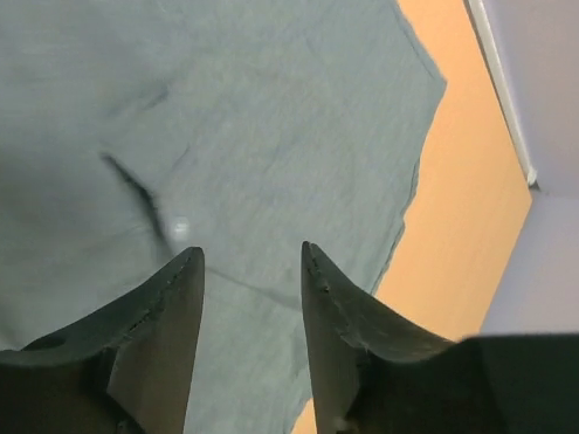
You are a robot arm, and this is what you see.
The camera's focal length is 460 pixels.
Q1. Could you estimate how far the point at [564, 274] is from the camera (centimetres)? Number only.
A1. 58.4

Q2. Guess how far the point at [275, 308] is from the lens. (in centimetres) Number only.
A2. 30.4

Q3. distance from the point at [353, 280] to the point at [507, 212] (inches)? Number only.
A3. 12.4

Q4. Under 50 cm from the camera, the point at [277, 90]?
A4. Yes

